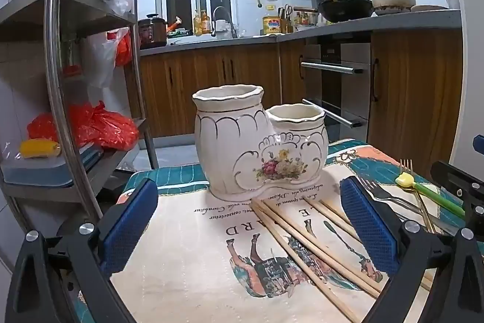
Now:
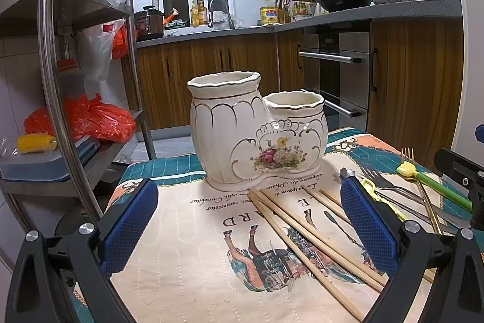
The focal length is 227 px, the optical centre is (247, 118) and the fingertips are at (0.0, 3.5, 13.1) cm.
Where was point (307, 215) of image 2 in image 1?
[308, 225]
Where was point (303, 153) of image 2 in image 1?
[304, 165]
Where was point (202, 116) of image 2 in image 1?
[206, 128]
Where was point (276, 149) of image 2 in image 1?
[278, 161]
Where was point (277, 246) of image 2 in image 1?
[278, 254]
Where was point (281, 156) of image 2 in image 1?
[282, 167]
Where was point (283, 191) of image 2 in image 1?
[284, 201]
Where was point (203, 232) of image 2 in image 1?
[207, 240]
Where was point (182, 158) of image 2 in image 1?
[186, 167]
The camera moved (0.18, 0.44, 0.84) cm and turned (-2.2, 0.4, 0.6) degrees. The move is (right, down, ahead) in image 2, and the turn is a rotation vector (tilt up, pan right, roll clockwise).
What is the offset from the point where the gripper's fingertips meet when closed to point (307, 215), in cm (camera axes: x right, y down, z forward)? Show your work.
Match in image 1: (308, 225)
Lens distortion: too large to triangulate
Estimated depth ~ 21.4 cm
Right of the camera ~ 6.2 cm
Down from the camera ~ 10.0 cm
From the fingertips = (right, down, depth) - fingertips = (6.2, 10.0, 21.4) - (0.0, 3.5, 13.1) = (6.2, 6.5, 8.3) cm
Would closing now pinch that exact spot? no
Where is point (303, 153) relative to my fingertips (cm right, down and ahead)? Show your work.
Match in image 1: (304, 165)
Lens distortion: small
Without the rotation = (304, 165) rotated by (2.2, -0.4, -0.6) degrees = (302, 155)
Parallax in y = 155 - 153 = 2 px, too small to triangulate
Estimated depth ~ 26.2 cm
Right of the camera ~ 6.7 cm
Down from the camera ~ 4.2 cm
From the fingertips = (right, down, depth) - fingertips = (6.7, 4.2, 26.2) - (0.0, 3.5, 13.1) = (6.7, 0.7, 13.1) cm
Would closing now pinch that exact spot? no
